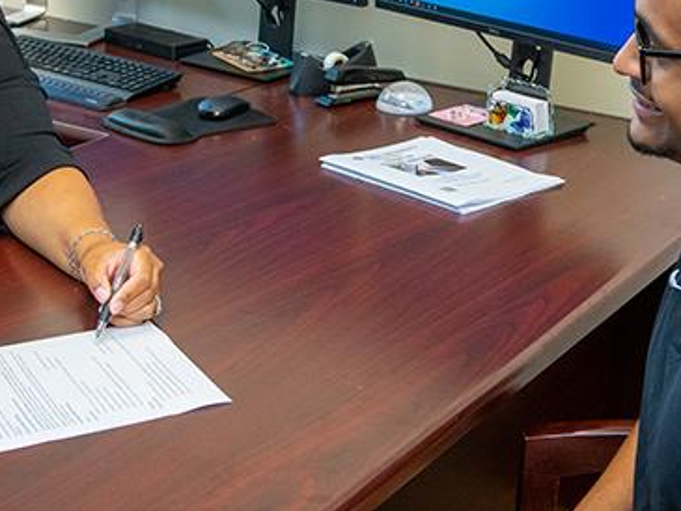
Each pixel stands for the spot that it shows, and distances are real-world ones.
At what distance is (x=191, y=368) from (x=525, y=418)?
90cm

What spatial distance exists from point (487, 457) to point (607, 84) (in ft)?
2.41

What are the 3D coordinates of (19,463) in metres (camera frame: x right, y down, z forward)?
(-0.29, 0.19, 1.23)

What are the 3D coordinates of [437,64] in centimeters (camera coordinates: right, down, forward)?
(19, -37, 266)

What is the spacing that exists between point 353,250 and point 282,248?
91 mm

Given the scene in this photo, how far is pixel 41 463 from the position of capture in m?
1.23

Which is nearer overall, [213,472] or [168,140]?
[213,472]

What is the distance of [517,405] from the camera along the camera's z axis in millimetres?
2181

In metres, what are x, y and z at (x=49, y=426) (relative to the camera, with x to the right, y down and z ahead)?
(-0.28, 0.16, 1.29)

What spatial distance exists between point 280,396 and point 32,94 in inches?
28.6

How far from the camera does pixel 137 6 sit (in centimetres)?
303

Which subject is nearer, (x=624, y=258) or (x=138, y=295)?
(x=138, y=295)

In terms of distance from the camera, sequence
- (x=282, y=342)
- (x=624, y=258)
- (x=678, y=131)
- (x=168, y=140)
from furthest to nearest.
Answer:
(x=168, y=140), (x=624, y=258), (x=282, y=342), (x=678, y=131)

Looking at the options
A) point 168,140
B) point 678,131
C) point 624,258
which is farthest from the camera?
point 168,140

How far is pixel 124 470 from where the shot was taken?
123 centimetres

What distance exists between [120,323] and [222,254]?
0.81 feet

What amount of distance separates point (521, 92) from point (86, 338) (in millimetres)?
1055

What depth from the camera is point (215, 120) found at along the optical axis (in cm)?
225

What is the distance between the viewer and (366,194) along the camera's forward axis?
1.98 metres

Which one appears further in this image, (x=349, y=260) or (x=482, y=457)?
(x=482, y=457)

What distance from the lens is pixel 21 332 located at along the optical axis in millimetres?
1484

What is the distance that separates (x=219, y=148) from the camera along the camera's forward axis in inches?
84.8

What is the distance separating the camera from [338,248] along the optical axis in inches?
69.6
